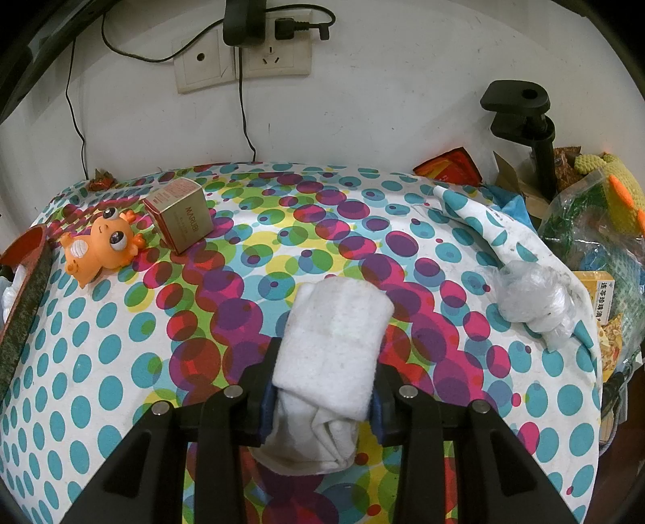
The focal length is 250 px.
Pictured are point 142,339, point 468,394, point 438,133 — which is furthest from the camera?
point 438,133

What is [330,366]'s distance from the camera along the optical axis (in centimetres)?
7.8

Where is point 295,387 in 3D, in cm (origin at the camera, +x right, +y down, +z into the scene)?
(-0.8, 3.6, 7.7)

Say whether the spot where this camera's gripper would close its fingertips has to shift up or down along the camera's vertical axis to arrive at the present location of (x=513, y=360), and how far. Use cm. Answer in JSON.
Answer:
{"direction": "down", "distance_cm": 1.8}

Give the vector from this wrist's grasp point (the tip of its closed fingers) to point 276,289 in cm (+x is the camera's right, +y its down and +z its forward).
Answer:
(-2.8, -2.9, 3.1)

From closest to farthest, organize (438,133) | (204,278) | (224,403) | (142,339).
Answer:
(224,403)
(142,339)
(204,278)
(438,133)

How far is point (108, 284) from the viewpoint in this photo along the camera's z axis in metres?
0.16

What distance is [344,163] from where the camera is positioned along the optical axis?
283 mm

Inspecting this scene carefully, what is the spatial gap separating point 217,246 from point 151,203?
69 millimetres

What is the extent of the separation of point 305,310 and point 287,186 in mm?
191

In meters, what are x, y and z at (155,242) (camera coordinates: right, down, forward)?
(-0.152, -0.034, 0.194)

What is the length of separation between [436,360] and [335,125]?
0.26m

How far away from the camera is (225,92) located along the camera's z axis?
8.55 inches

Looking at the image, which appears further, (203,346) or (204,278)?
(204,278)

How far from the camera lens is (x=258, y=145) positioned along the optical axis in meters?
0.27

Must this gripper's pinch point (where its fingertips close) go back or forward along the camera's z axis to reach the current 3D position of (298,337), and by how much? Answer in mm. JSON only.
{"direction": "back", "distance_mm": 41}

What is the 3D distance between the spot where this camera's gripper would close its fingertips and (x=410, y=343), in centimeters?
5.3

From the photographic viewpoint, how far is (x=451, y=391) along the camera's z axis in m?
0.11

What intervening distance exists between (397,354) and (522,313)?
0.09 meters

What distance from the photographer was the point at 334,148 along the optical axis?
27.0 cm

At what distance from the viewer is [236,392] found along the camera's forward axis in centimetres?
7.5

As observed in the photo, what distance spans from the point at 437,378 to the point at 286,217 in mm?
171

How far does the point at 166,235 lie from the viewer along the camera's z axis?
0.17 metres

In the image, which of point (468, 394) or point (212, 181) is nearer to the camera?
point (468, 394)

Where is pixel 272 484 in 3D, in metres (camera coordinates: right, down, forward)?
(-0.021, 0.096, 0.084)

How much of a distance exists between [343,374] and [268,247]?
131 millimetres

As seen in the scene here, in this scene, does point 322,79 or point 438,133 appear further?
point 438,133
